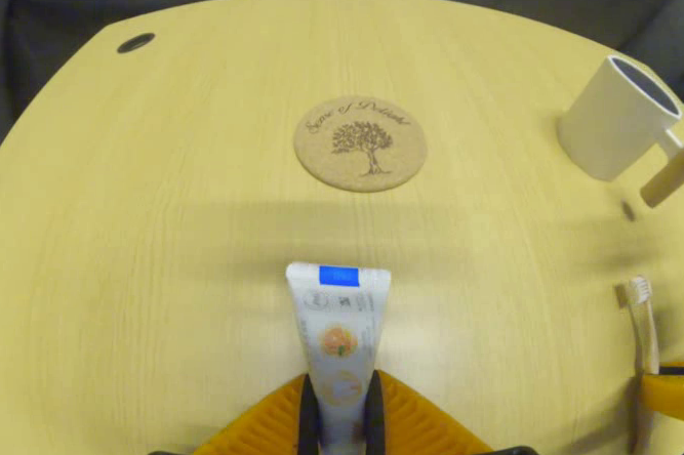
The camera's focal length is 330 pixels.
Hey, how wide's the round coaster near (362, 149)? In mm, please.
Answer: 92 mm
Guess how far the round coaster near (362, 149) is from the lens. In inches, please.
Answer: 8.5 in
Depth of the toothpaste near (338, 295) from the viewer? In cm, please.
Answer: 11.2 cm
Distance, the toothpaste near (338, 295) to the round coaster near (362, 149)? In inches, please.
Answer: 5.4 in
